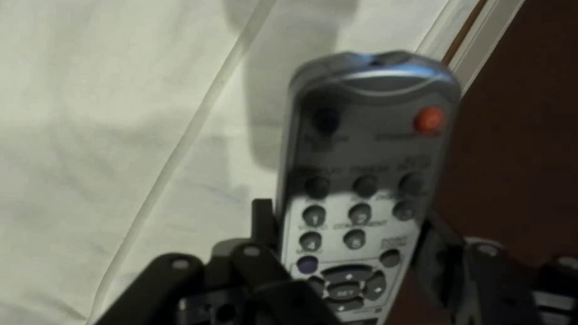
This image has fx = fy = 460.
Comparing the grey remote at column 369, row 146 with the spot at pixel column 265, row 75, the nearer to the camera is the grey remote at column 369, row 146.
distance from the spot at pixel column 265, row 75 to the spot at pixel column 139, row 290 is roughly 17.8 cm
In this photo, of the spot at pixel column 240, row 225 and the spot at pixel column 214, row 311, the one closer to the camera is the spot at pixel column 214, row 311.
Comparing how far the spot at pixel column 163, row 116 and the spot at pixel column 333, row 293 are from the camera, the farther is the spot at pixel column 163, row 116.
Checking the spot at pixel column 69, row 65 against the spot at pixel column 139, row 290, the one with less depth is the spot at pixel column 139, row 290.
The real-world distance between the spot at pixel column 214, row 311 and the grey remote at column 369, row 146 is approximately 6.2 cm.
